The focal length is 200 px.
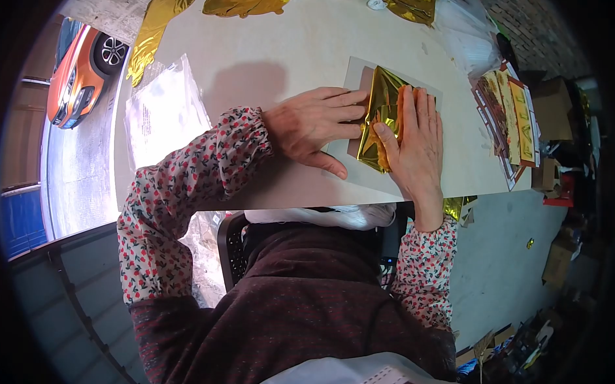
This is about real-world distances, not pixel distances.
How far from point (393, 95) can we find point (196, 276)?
1.582 m

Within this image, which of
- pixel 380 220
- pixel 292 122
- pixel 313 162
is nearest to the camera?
pixel 292 122

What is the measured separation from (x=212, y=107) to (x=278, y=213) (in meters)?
0.292

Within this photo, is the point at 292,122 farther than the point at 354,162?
No

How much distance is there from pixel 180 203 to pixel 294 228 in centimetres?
30.7

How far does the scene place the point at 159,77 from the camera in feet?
0.892

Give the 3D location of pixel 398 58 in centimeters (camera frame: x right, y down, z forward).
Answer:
(15.0, -22.1, 25.1)

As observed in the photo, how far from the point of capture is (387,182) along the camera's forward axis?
27.6cm

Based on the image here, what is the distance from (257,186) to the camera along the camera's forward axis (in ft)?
0.946

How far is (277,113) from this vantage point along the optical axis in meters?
0.236

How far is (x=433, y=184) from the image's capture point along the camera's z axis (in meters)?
0.230

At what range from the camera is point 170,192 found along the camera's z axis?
190 mm

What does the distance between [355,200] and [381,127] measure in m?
0.110

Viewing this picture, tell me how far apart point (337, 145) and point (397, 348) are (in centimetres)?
28.4

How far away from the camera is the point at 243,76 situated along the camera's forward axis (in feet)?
0.877

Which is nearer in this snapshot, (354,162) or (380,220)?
(354,162)

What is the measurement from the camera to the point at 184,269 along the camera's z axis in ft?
0.630

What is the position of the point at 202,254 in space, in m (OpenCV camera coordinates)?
(-0.746, 0.440, 1.230)

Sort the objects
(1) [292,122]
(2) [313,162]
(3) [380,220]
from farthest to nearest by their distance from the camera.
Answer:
(3) [380,220] > (2) [313,162] > (1) [292,122]

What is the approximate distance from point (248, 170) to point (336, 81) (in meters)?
0.178

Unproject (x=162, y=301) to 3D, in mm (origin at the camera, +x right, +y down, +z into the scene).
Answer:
(-152, 114, 145)

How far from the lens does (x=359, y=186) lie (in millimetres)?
280
